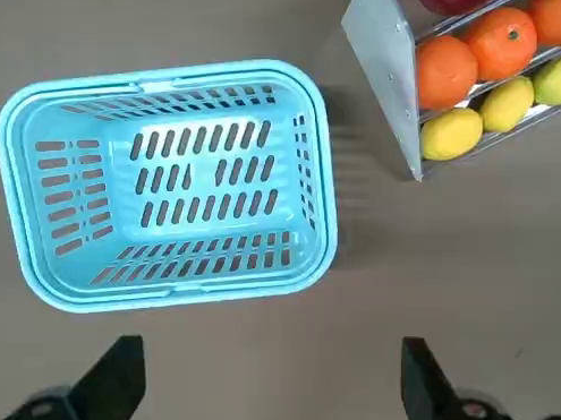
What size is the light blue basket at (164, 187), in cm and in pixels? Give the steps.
Actual size ≈ 31.9 cm
Opposite edges: (8, 202), (331, 171)
Size in the image = √((331 − 8)² + (202 − 171)²) = 324 px
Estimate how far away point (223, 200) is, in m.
0.613
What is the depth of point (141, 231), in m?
0.617
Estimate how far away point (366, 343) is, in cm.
64.7
